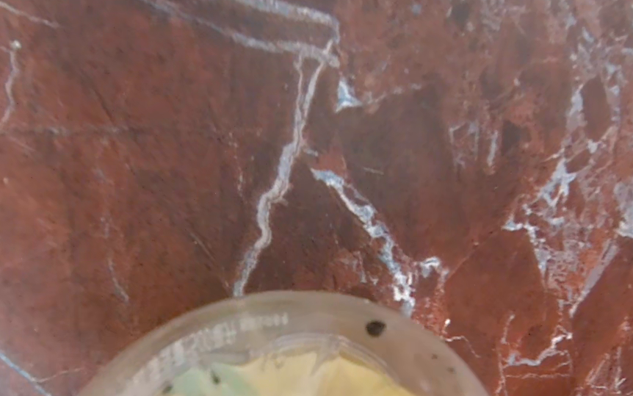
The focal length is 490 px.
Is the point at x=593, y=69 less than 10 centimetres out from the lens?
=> No
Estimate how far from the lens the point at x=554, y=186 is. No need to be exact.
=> About 18 centimetres
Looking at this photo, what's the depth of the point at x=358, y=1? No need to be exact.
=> About 13 centimetres
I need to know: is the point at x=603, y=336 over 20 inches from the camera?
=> No
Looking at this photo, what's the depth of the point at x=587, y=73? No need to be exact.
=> About 18 centimetres
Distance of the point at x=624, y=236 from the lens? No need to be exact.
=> About 20 centimetres
